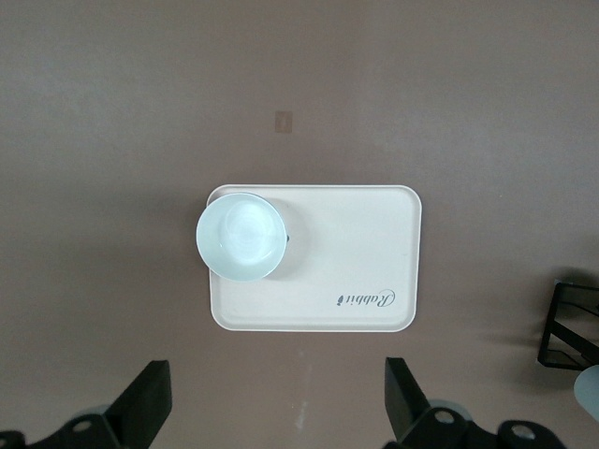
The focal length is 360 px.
[request] Measure the width of the white bowl near column 240, row 233 from the image. Answer in cm. Leave out the unit.
[reply] 11.8
[request] For this image, determine the depth of the white bowl near column 240, row 233. Answer in cm. Leave out the unit.
[reply] 51.4
